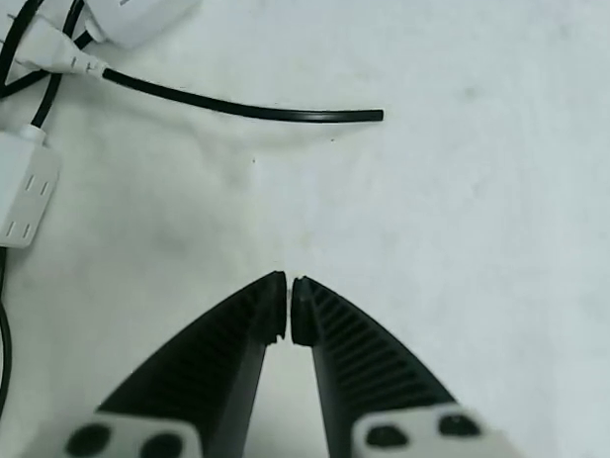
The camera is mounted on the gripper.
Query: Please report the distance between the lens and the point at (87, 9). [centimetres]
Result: about 21.9 centimetres
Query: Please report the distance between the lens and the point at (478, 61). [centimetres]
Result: about 19.7 centimetres
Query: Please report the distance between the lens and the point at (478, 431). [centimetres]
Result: about 7.6 centimetres
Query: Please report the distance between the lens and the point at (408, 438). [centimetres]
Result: about 7.5 centimetres
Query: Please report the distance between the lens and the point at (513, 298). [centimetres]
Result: about 19.4 centimetres
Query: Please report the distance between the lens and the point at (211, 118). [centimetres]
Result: about 21.2 centimetres
